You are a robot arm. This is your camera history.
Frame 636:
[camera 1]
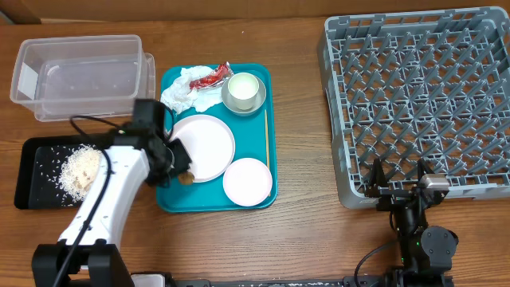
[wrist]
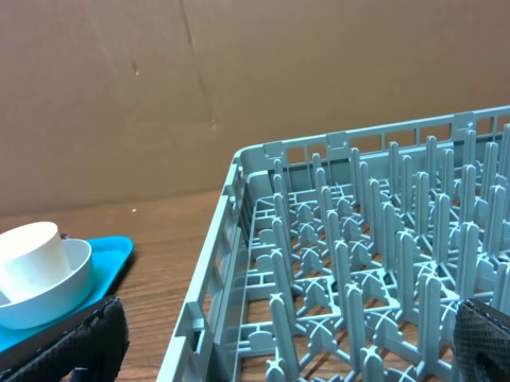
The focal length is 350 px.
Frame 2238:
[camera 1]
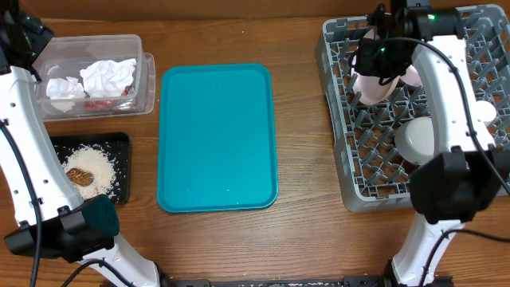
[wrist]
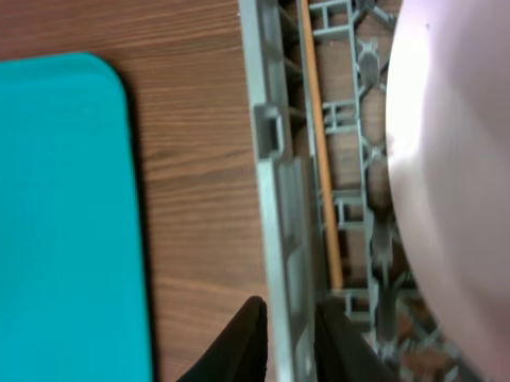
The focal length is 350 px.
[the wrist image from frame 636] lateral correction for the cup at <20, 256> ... Left by 273 millimetres
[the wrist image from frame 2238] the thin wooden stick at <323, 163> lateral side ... Right
